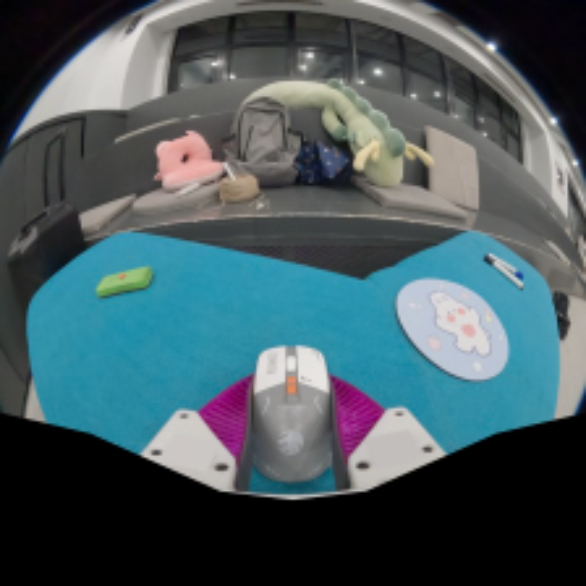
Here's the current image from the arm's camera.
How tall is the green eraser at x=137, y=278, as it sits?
I'd say 2.4 centimetres.

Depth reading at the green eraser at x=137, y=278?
Approximately 29.9 centimetres.

